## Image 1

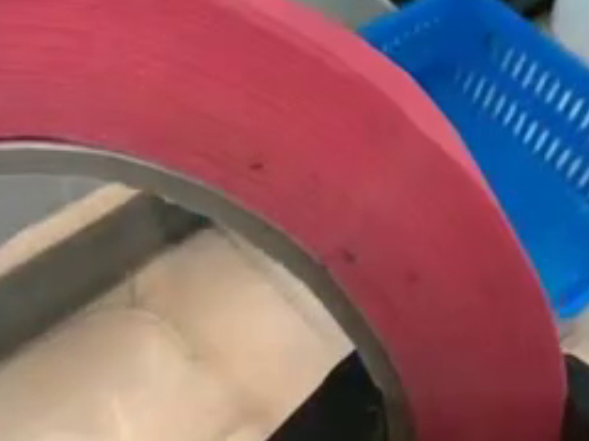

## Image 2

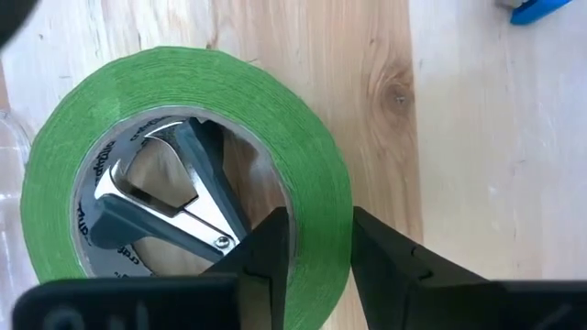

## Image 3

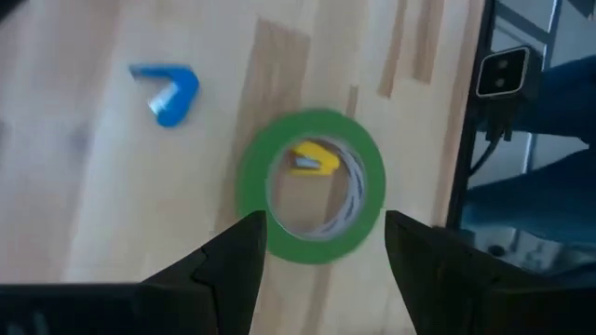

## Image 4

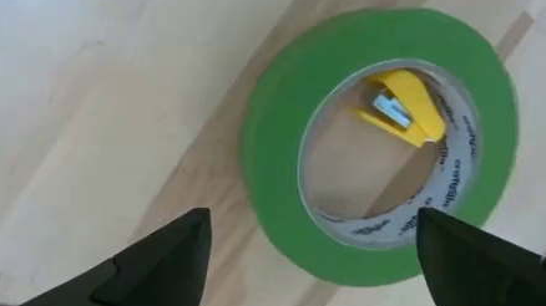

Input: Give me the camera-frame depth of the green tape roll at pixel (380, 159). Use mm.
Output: 189
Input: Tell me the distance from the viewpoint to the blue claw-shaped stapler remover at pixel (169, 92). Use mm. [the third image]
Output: 195
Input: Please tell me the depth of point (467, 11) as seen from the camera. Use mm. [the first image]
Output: 379
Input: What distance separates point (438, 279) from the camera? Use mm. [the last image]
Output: 94
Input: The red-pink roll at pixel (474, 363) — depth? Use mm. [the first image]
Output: 83
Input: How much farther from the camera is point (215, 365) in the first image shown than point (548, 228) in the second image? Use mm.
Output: 201
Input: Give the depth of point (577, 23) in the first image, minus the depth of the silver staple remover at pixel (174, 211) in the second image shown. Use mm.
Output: 314
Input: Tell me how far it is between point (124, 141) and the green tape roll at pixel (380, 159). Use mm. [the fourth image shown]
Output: 114
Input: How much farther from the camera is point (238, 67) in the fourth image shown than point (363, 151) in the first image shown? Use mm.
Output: 84
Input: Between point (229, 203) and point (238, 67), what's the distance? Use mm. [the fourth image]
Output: 60
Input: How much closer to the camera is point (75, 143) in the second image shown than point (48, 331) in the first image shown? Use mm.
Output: 222
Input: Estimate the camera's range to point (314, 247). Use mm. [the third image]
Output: 230
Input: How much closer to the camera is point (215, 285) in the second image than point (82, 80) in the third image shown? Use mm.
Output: 153
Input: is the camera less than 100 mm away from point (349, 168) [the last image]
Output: no
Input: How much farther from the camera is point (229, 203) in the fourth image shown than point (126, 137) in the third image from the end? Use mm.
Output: 80
